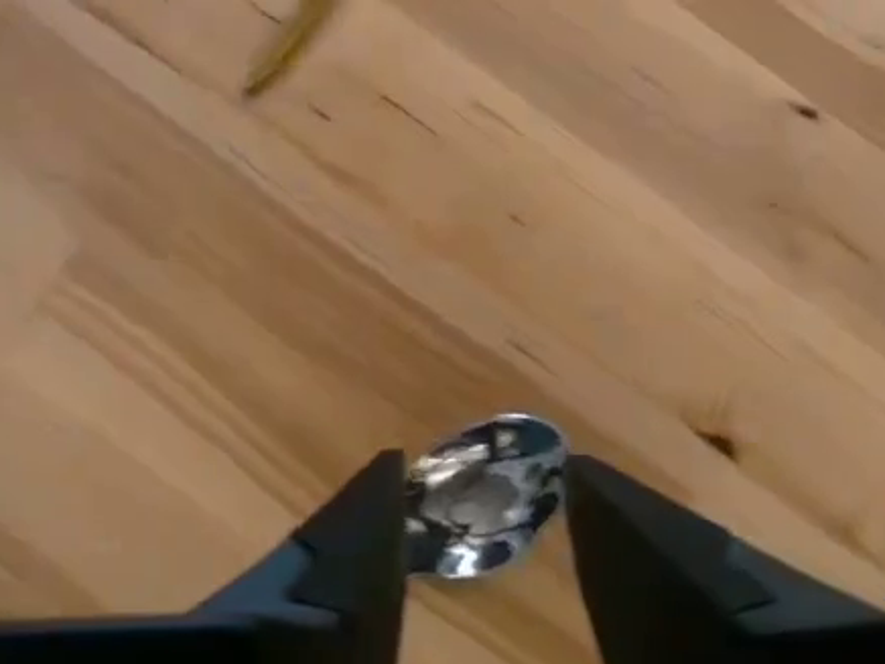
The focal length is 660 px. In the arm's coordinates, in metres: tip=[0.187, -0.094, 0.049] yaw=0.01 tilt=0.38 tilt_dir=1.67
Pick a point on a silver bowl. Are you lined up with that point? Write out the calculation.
Silver bowl: at (486, 506)
Spot straight below the gripper: (492, 446)
Error right in the picture: about -0.002 m
Error up in the picture: about -0.015 m
Picture right, in the arm's axes = (cos(yaw), sin(yaw)) = (cos(0.01), sin(0.01)) = (1.000, 0.010)
Picture up, in the arm's axes = (-sin(yaw), cos(yaw)) = (-0.010, 1.000)
Move = error right * picture right + error up * picture up = -0.002 * (1.000, 0.010) + (-0.015) * (-0.010, 1.000) = (-0.002, -0.015) m
Goal = tip + move = (0.187, -0.094) + (-0.002, -0.015) = (0.185, -0.109) m
Distance to move = sqrt((-0.002)^2 + (-0.015)^2) = 0.015 m
Lined up (within 0.02 m)? 0.015 < 0.02, so yes
